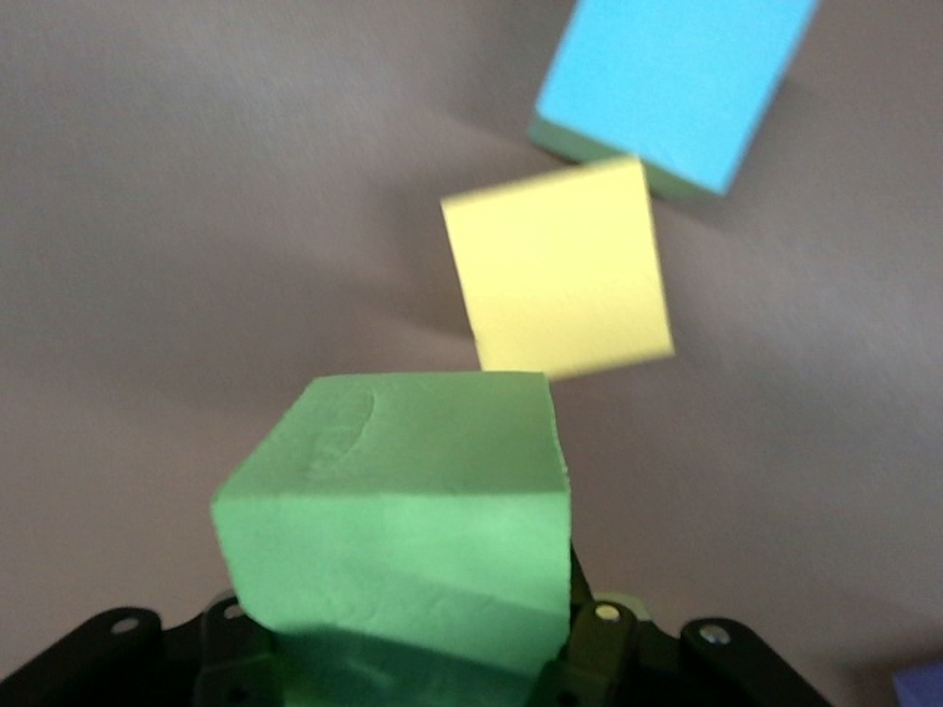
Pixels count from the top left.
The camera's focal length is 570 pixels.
Prompt: What gripper opening do I need for the green block at (398, 514)? A rough figure will do.
Response: Around 6 cm across.

Prompt: I'm wondering whether the yellow block at (554, 251) is less wide than 4 cm. Yes or no?
Response: No

